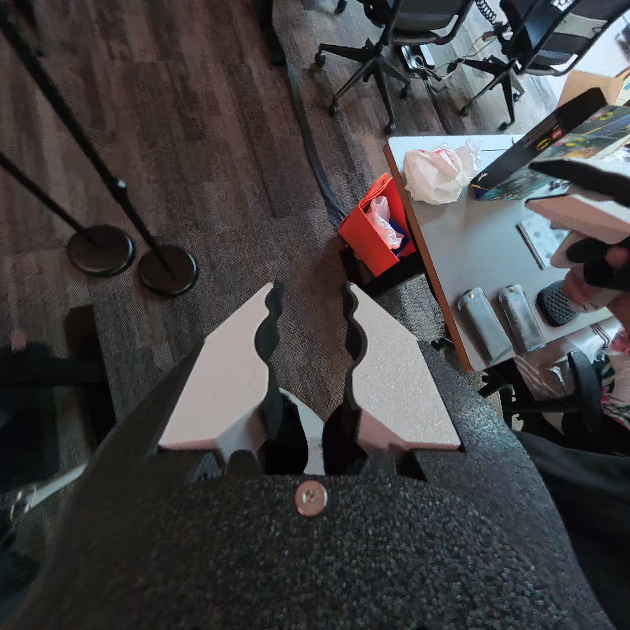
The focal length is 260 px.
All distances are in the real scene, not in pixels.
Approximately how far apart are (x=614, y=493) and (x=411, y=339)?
1.488 feet

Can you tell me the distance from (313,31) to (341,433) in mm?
2543

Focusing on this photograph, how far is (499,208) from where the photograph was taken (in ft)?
2.982

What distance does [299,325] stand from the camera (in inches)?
52.13

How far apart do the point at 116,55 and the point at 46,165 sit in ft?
2.420

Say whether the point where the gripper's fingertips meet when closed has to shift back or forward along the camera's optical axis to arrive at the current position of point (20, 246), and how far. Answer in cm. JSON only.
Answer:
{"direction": "forward", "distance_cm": 93.3}

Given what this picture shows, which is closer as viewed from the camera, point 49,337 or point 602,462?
point 602,462

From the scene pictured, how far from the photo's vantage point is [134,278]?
1173mm

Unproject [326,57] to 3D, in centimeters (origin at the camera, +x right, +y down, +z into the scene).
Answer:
(7.8, -172.8, 177.2)

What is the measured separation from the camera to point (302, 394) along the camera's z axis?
1.252m

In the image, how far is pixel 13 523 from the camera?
0.591 m

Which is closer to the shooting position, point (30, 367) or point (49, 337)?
point (30, 367)

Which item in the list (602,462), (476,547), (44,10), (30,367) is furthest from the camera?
(44,10)

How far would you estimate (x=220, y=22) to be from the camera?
1.608 meters

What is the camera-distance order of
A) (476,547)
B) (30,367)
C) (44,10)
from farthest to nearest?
(44,10), (30,367), (476,547)

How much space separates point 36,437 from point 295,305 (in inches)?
43.46

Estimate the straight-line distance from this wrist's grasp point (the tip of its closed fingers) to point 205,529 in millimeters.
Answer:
120

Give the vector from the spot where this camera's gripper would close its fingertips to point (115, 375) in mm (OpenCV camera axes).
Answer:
(-811, 262, 921)

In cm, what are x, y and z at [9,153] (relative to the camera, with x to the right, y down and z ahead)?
(-133.0, -70.2, 115.1)

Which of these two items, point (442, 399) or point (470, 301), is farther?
point (470, 301)

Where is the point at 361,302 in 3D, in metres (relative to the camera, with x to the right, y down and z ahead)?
(0.021, -0.006, 0.117)

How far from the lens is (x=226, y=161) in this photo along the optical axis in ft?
4.649

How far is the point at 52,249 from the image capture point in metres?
1.114

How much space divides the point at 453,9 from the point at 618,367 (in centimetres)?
176.2

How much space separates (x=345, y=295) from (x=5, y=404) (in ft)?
4.714

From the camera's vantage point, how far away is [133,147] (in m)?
1.301

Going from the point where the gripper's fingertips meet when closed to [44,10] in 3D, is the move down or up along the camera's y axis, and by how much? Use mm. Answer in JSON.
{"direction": "up", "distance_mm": 1526}
